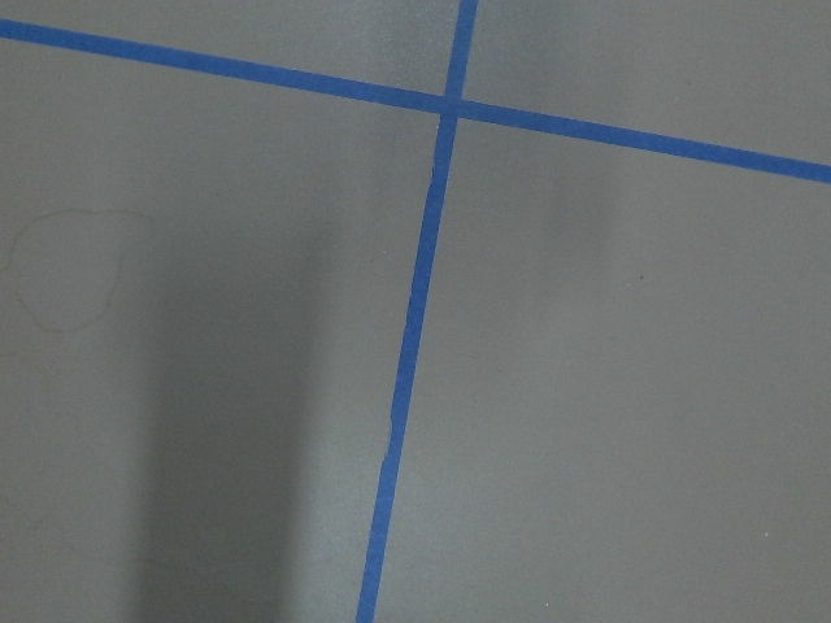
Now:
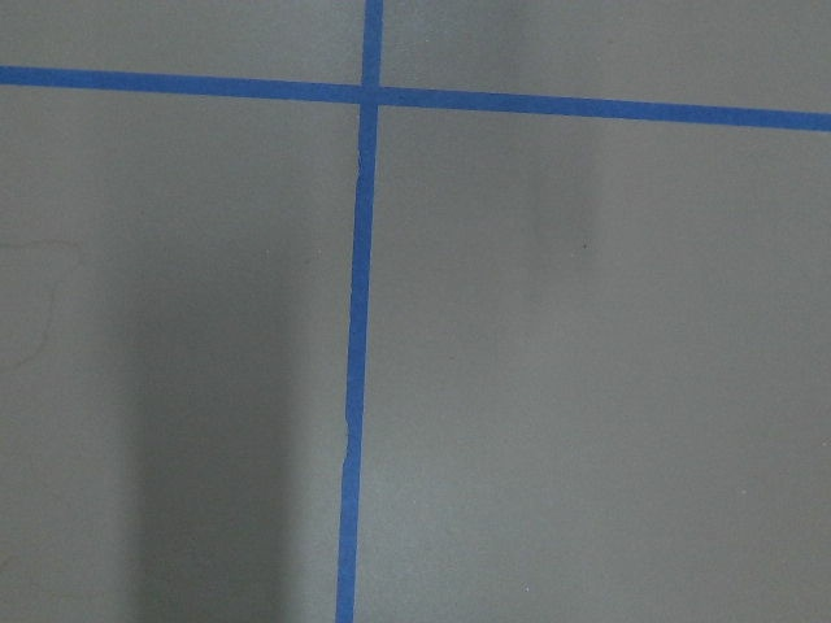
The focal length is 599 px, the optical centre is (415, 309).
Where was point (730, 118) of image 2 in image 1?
[794, 170]
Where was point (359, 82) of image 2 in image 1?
[442, 93]
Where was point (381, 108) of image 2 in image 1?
[459, 120]
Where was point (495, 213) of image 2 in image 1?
[558, 235]
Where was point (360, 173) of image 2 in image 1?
[432, 181]
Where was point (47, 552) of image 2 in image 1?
[82, 515]
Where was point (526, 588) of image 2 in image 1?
[545, 603]
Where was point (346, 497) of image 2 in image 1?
[380, 494]
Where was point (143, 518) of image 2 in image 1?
[181, 492]
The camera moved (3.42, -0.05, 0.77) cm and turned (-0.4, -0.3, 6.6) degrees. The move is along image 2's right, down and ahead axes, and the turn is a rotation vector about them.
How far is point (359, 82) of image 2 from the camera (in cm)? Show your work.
Same point in image 1: (442, 93)
Lens distortion: small
Corrected for the turn = (442, 93) rotated by (0.4, 0.3, -6.6) degrees = (420, 86)
Parallax in x = 420 − 359 = 61 px
Pixels from centre = 420 − 415 = 5 px
Depth = (focal length × move right − pixels from centre × move ahead) ÷ parallax = (599 × 3.42 − 5 × 0.77) ÷ 61 = (2048.58 − 3.85) ÷ 61 = 2044.73 ÷ 61 = 33.5 cm
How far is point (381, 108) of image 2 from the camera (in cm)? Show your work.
Same point in image 1: (459, 120)
Lens distortion: small
Corrected for the turn = (459, 120) rotated by (0.4, 0.3, -6.6) degrees = (440, 111)
Parallax in x = 440 − 381 = 59 px
Pixels from centre = 440 − 415 = 25 px
Depth = (focal length × move right − pixels from centre × move ahead) ÷ parallax = (599 × 3.42 − 25 × 0.77) ÷ 59 = (2048.58 − 19.25) ÷ 59 = 2029.33 ÷ 59 = 34.4 cm
